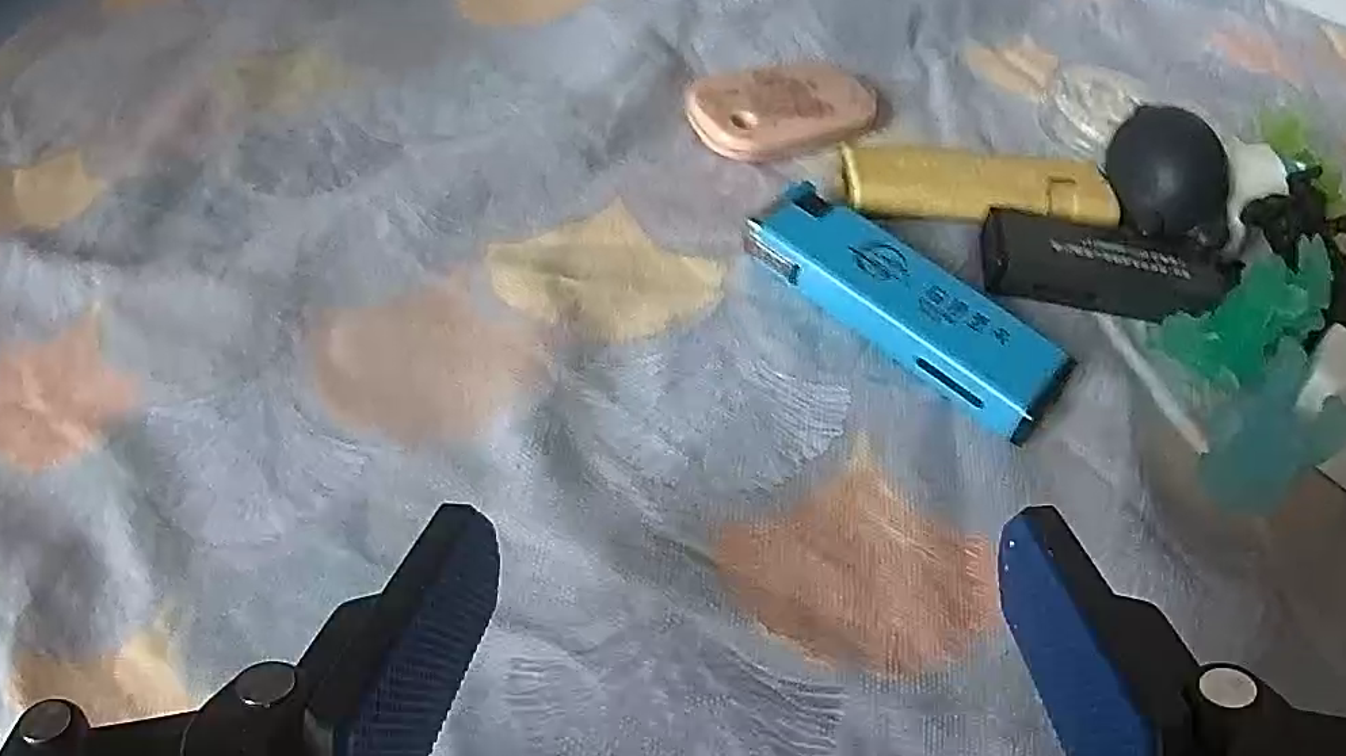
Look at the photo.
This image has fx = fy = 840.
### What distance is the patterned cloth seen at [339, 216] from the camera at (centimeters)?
19.8 centimeters

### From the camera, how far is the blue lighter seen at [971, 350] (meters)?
0.174 meters

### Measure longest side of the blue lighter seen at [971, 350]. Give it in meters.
0.078 meters

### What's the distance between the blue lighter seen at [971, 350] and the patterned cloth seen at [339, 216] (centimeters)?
15.8 centimeters

